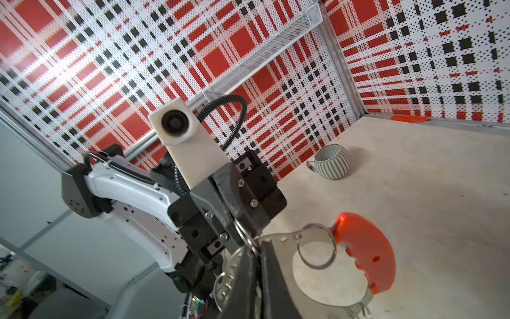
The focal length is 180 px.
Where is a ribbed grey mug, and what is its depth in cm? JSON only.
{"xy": [332, 160], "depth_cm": 51.0}
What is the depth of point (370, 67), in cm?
62.3
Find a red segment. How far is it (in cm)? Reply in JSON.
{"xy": [215, 60], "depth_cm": 63.9}
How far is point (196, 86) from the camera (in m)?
0.650
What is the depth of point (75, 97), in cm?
58.9
